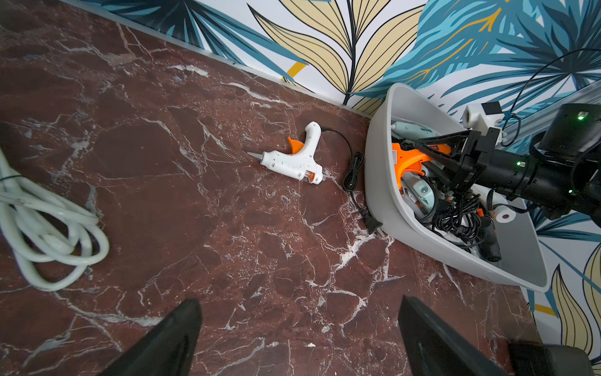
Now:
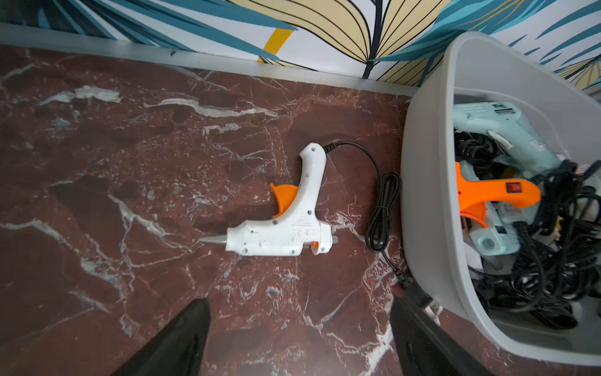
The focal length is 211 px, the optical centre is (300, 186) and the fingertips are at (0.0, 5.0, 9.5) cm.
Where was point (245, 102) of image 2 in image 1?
[275, 96]
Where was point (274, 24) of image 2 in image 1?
[296, 59]
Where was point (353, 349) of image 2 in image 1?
[332, 247]
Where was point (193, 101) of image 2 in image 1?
[246, 87]
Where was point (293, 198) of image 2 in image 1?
[300, 148]
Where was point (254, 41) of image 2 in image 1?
[282, 66]
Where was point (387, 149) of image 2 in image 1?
[356, 143]
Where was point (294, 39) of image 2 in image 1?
[305, 70]
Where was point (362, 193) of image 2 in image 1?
[340, 162]
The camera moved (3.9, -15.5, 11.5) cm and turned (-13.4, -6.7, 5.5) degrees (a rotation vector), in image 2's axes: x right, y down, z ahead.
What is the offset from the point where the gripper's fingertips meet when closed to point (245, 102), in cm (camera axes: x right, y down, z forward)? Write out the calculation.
Match in image 1: (275, 96)
Lens distortion: small, but non-square pixels can throw off triangulation
Estimated depth ≈ 23.8 cm
Right of the camera ≈ -6.2 cm
Down from the camera ≈ -8.9 cm
From the fingertips = (right, down, depth) − fingertips = (-6.2, -8.9, 23.8) − (0.0, 5.0, 9.5) = (-6.2, -13.9, 14.3) cm
Between the fingers? no
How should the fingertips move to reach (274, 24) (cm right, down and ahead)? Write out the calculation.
Match in image 1: (296, 59)
Lens distortion: small, but non-square pixels can throw off triangulation
Estimated depth ≈ 23.0 cm
Right of the camera ≈ -2.8 cm
Down from the camera ≈ -16.6 cm
From the fingertips = (right, down, depth) − fingertips = (-2.8, -16.6, 23.0) − (0.0, 5.0, 9.5) = (-2.8, -21.6, 13.5) cm
Between the fingers? no
